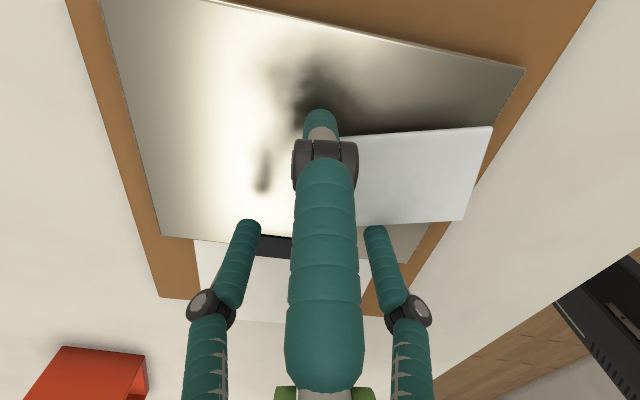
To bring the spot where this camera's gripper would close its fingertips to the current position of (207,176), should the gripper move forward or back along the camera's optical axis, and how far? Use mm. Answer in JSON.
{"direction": "forward", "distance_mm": 19}

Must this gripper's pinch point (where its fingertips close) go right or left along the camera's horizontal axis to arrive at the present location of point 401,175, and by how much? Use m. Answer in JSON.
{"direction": "right", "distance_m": 0.042}

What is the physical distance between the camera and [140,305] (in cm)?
25.9

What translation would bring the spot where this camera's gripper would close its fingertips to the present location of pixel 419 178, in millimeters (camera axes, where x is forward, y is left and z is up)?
(-4, -51, 16)

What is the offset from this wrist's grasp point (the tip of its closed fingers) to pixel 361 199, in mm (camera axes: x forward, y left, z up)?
(4, -24, 6)

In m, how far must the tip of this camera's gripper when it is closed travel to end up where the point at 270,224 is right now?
0.053

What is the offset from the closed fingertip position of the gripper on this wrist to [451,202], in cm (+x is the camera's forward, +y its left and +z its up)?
(0.5, -7.1, 0.4)

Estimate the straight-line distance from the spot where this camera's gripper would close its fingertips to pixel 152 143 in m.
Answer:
0.092

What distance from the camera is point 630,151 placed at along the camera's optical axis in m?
0.164

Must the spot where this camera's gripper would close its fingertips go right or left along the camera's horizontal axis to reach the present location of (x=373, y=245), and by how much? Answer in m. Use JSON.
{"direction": "right", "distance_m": 0.030}

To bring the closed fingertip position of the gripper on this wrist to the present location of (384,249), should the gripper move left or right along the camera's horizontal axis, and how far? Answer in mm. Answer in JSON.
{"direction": "right", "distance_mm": 35}

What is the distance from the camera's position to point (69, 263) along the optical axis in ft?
0.721

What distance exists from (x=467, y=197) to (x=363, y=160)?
59 millimetres

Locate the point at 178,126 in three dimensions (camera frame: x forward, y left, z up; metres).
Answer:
(0.131, 0.071, 0.037)

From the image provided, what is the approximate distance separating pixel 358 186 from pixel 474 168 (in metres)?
0.054

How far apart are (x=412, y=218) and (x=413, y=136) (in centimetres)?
4.8

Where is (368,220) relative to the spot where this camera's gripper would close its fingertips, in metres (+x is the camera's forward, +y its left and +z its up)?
(0.013, -0.029, -0.006)

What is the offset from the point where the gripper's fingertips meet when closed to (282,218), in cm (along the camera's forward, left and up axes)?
(3.9, 2.2, -0.7)

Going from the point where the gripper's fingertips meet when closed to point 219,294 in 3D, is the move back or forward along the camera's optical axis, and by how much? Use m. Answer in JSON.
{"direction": "back", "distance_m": 0.023}

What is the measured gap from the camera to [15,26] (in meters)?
0.120
